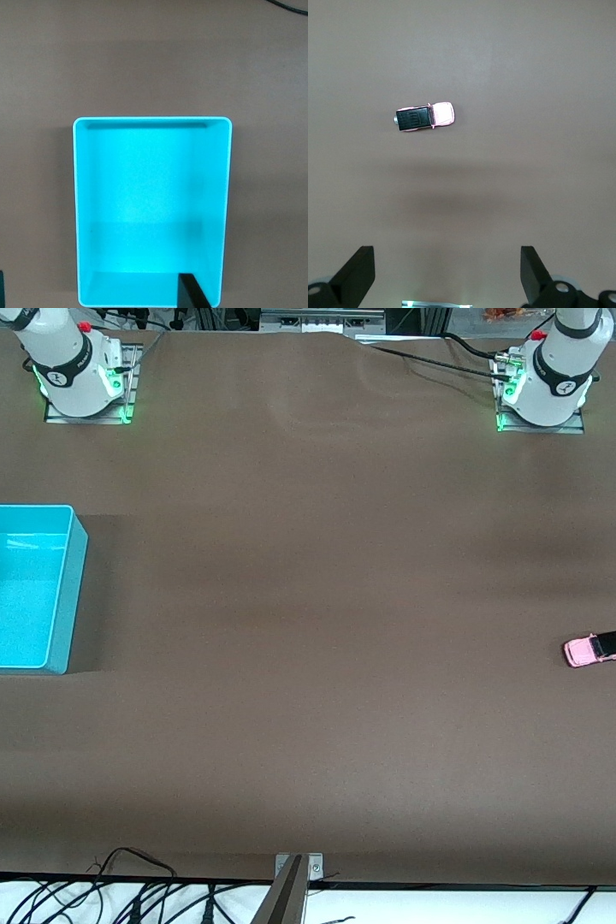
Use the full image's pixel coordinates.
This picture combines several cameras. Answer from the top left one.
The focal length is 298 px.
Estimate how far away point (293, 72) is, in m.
0.52
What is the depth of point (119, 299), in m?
0.51
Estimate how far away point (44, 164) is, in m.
0.57
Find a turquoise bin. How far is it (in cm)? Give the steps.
Location: (151, 210)
Edges: (152, 117), (153, 307)
Size in the image = sqrt((153 - 152)^2 + (307 - 117)^2) = 190 px
True size ≈ 33.1 cm
Depth = focal length * true size / size in the image = 298 * 33.1 / 190 = 51.9 cm
